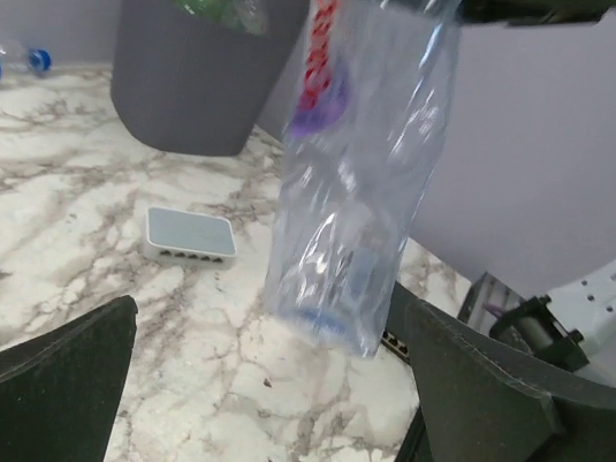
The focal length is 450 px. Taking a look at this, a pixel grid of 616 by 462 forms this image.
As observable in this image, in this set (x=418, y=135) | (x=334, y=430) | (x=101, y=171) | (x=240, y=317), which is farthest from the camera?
(x=101, y=171)

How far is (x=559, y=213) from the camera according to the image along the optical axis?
72.1 cm

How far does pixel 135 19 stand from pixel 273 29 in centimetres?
18.0

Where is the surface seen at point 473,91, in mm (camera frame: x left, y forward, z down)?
(-257, 718, -216)

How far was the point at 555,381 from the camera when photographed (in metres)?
0.081

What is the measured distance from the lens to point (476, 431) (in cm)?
9.3

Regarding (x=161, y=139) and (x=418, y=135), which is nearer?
(x=418, y=135)

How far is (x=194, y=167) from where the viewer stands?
66.3cm

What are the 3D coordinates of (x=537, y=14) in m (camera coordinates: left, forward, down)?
(-0.081, 0.165, -0.076)

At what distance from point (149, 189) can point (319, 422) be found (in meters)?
0.354

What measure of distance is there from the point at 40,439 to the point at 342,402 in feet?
1.302

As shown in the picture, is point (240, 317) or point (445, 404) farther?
point (240, 317)

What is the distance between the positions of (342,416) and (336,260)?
31.0cm

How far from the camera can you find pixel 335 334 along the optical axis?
0.189 metres

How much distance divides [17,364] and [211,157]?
645 millimetres

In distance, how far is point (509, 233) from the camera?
763mm

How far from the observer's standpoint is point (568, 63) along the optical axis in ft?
2.148

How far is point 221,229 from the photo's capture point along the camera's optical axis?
0.542 meters

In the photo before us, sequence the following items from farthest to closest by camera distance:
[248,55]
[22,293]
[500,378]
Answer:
[248,55], [22,293], [500,378]

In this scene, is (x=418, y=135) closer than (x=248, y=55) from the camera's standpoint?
Yes

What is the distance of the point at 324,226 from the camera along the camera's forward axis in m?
0.181

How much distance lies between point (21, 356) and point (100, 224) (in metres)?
0.435

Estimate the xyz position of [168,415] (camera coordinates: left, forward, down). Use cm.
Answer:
(11.5, 36.0, 15.2)
